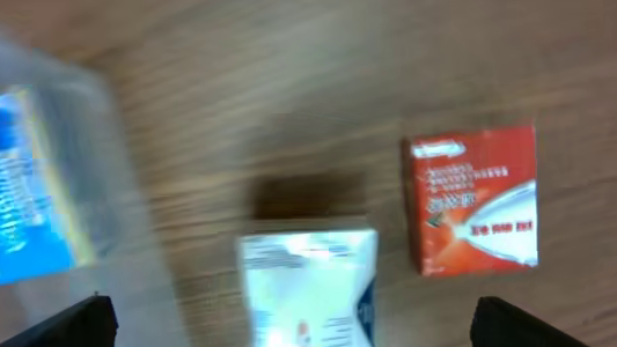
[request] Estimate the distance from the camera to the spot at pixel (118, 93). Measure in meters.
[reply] 0.245 metres.
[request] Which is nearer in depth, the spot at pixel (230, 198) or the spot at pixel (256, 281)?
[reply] The spot at pixel (256, 281).
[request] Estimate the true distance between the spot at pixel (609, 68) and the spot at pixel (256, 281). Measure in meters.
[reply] 0.257 metres.
